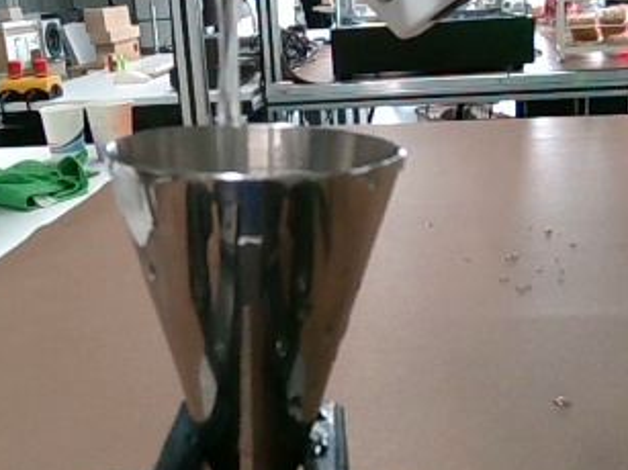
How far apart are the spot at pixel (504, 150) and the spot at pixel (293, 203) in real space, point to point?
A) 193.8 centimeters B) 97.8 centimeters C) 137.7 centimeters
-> B)
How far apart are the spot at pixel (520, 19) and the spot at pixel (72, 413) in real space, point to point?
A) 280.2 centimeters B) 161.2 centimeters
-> B)
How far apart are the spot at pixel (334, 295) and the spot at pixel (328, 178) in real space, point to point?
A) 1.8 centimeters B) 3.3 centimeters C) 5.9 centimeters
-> A)
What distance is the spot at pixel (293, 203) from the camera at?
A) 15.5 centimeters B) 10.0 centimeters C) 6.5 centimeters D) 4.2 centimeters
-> B)
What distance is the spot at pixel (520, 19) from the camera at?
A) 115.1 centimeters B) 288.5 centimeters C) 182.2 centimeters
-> C)
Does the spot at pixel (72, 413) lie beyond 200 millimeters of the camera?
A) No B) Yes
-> B)
